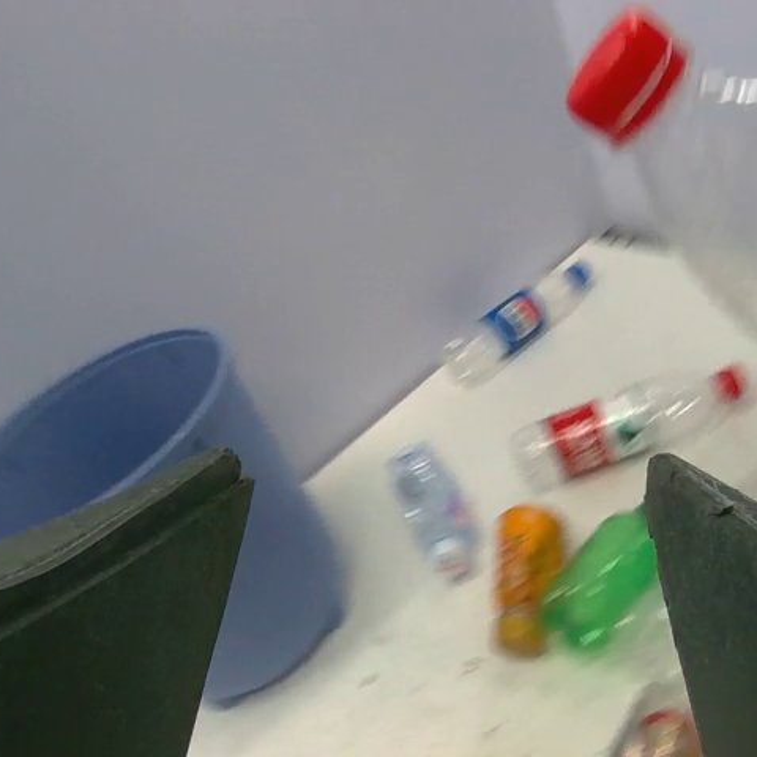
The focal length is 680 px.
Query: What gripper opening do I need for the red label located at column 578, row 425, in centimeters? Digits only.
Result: 4.7
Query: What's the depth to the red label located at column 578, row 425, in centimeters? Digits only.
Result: 64.3
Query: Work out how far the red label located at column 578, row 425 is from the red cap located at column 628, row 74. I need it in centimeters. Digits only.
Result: 48.8
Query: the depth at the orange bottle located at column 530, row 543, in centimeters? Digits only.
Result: 55.9
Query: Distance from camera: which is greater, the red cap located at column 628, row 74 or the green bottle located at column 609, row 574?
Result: green bottle
